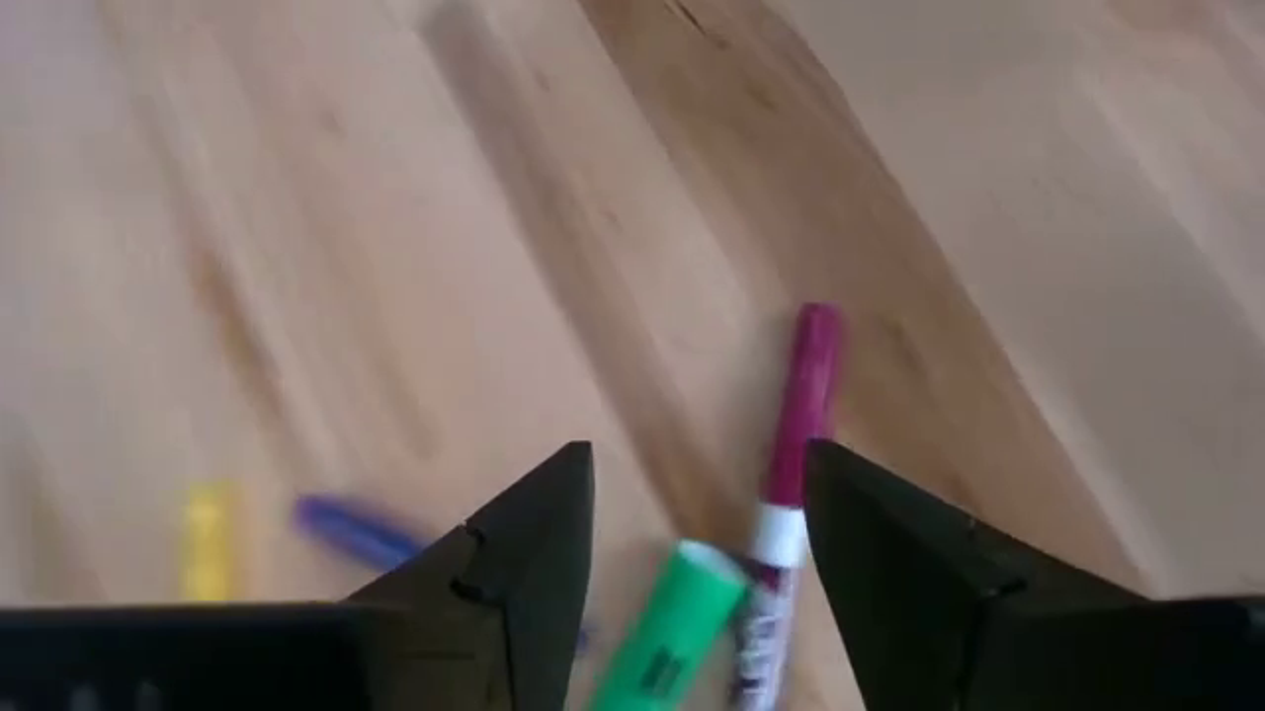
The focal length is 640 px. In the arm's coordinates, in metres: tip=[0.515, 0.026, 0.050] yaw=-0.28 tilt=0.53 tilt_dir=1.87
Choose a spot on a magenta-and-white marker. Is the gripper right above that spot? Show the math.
Magenta-and-white marker: at (787, 455)
Where the gripper would land: (749, 446)
Gap right in the image: about 0.010 m
Gap up in the image: about -0.001 m
Image right, in the arm's axes = (cos(yaw), sin(yaw)) = (cos(-0.28), sin(-0.28)) = (0.961, -0.276)
Image up, in the arm's axes = (-sin(yaw), cos(yaw)) = (0.276, 0.961)
Move = gap right * image right + gap up * image up = 0.010 * (0.961, -0.276) + (-0.001) * (0.276, 0.961) = (0.009, -0.004) m
New position = tip + move = (0.515, 0.026) + (0.009, -0.004) = (0.524, 0.022) m
Distance to move = sqrt(0.009^2 + (-0.004)^2) = 0.010 m
Lined up (within 0.02 m)? 0.010 < 0.02, so yes
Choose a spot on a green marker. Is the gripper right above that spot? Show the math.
Green marker: at (673, 613)
Where the gripper would land: (749, 446)
Gap right in the image: about -0.017 m
Gap up in the image: about -0.039 m
Image right, in the arm's axes = (cos(yaw), sin(yaw)) = (cos(-0.28), sin(-0.28)) = (0.961, -0.276)
Image up, in the arm's axes = (-sin(yaw), cos(yaw)) = (0.276, 0.961)
Move = gap right * image right + gap up * image up = -0.017 * (0.961, -0.276) + (-0.039) * (0.276, 0.961) = (-0.027, -0.033) m
New position = tip + move = (0.515, 0.026) + (-0.027, -0.033) = (0.488, -0.007) m
Distance to move = sqrt((-0.027)^2 + (-0.033)^2) = 0.043 m
Lined up (within 0.02 m)? 0.043 >= 0.02, so no
